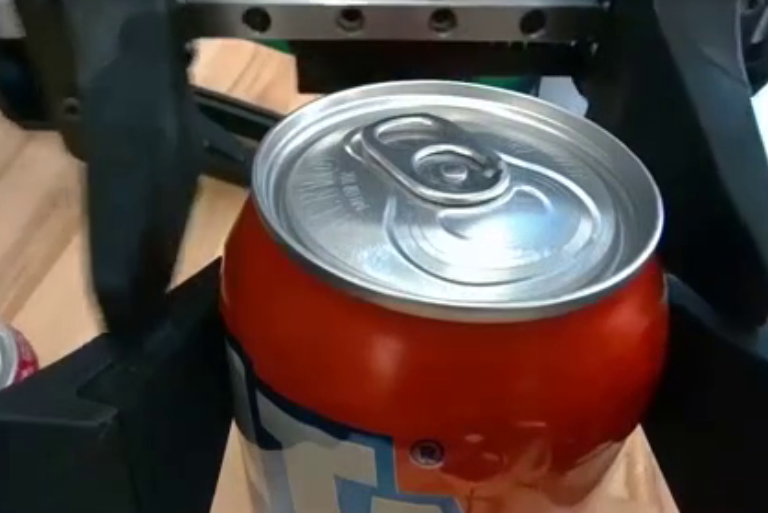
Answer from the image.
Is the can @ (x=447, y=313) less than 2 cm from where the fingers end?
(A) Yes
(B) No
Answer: (B)
